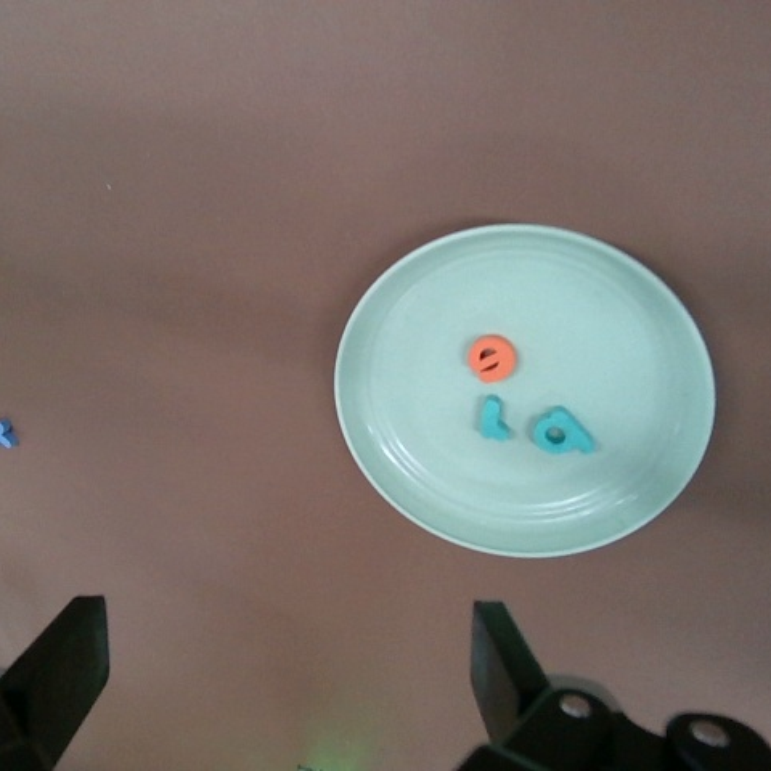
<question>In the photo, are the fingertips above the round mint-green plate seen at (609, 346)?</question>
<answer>No.</answer>
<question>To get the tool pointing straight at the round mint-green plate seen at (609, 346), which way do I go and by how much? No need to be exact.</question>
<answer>Approximately 154 millimetres to the right and 63 millimetres up.</answer>
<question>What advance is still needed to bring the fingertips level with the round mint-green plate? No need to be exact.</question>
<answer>165 millimetres forward.</answer>
